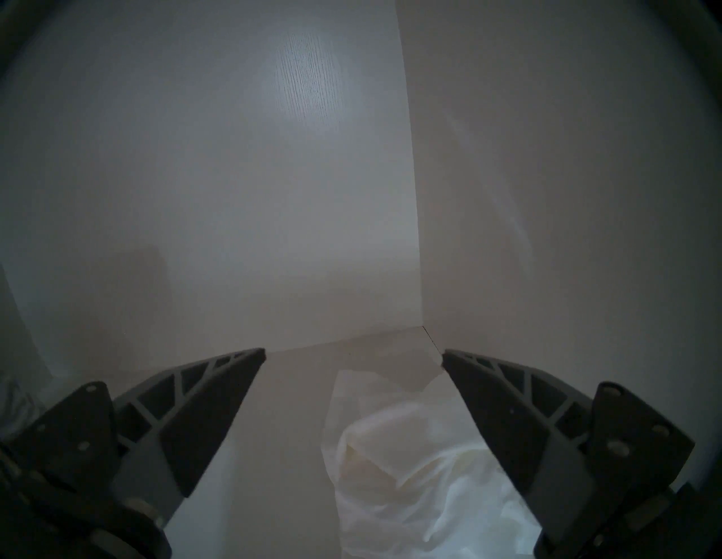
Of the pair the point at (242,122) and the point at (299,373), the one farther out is the point at (299,373).
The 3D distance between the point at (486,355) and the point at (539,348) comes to 10cm.
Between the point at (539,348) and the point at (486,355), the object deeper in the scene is the point at (486,355).
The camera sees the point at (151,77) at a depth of 35cm.
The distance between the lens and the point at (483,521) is 16cm.
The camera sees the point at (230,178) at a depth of 43cm.
